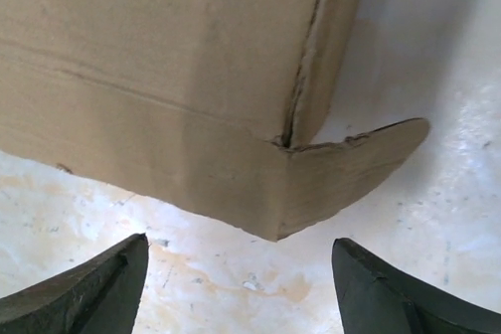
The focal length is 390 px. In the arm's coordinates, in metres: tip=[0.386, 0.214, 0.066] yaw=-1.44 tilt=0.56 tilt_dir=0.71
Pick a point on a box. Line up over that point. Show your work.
Box: at (169, 76)
Going straight down, the gripper lands at: (270, 196)
Offset right in the image ≈ -0.016 m
Offset up in the image ≈ 0.064 m
Image right, in the arm's axes = (cos(yaw), sin(yaw)) = (cos(-1.44), sin(-1.44)) = (0.130, -0.991)
Image up, in the arm's axes = (-sin(yaw), cos(yaw)) = (0.991, 0.130)
Move = offset right * image right + offset up * image up = -0.016 * (0.130, -0.991) + 0.064 * (0.991, 0.130) = (0.061, 0.024) m
Goal = tip + move = (0.386, 0.214) + (0.061, 0.024) = (0.447, 0.238) m
Distance to move = sqrt(0.061^2 + 0.024^2) = 0.066 m
Lined up already (within 0.02 m)? 0.066 >= 0.02, so no
